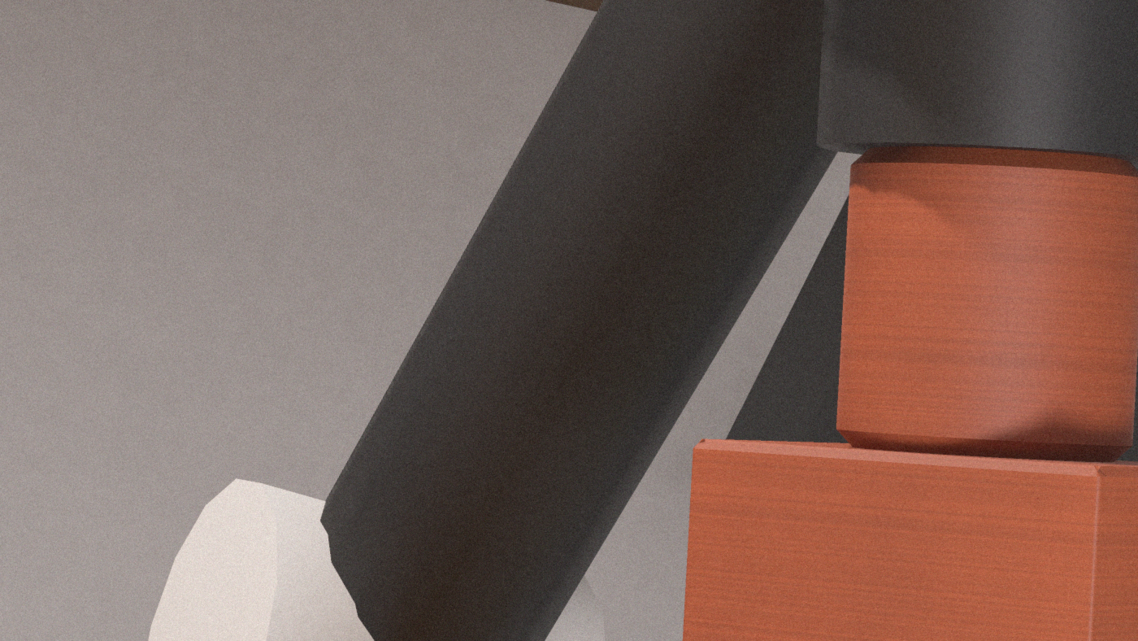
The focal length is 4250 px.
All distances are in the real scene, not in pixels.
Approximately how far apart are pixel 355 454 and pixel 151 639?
0.289ft

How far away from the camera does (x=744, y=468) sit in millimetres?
733

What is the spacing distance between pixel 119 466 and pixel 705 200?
2.199 meters

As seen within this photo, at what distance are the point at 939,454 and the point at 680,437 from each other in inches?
115.89

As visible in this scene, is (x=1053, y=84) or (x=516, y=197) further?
(x=516, y=197)

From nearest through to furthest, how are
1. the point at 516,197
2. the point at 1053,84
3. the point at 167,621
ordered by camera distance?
the point at 1053,84 → the point at 516,197 → the point at 167,621

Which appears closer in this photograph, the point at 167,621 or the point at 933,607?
the point at 933,607

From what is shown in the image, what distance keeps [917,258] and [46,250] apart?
2745 mm

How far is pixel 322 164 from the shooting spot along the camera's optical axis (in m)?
3.887

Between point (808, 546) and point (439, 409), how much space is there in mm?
271

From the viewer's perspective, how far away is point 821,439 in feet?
11.566

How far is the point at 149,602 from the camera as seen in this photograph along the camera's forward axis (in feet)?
9.621

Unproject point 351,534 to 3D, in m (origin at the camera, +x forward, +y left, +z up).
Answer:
(1.006, 0.051, -0.051)

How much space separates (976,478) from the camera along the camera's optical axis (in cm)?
70.4

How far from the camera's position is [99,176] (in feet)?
11.865

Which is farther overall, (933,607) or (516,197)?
(516,197)

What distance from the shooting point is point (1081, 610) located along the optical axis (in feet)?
2.266

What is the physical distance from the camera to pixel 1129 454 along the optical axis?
3.593 m

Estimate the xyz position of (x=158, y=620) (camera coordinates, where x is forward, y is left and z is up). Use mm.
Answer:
(1066, 103, -75)

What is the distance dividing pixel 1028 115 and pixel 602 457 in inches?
11.45

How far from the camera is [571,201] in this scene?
954mm

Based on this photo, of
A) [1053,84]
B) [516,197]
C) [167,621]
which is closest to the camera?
[1053,84]

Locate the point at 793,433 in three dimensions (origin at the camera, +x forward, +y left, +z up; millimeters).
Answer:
(3543, -187, -94)
